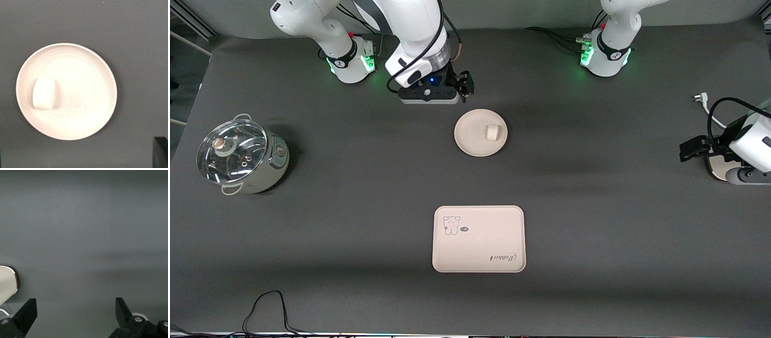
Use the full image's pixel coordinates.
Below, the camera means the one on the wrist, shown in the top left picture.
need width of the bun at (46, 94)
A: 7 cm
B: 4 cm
B
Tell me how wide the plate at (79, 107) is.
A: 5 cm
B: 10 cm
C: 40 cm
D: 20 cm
D
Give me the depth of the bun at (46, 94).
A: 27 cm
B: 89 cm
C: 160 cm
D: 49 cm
D
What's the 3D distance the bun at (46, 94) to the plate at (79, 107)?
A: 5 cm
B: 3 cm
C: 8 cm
C
